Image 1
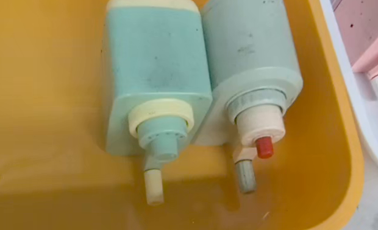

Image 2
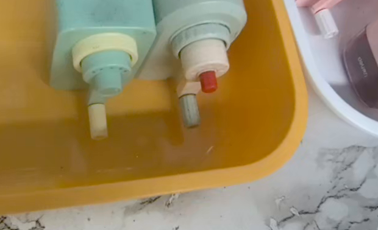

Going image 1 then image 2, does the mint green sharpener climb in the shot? yes
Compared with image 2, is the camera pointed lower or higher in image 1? higher
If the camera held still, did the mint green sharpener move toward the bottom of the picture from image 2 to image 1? yes
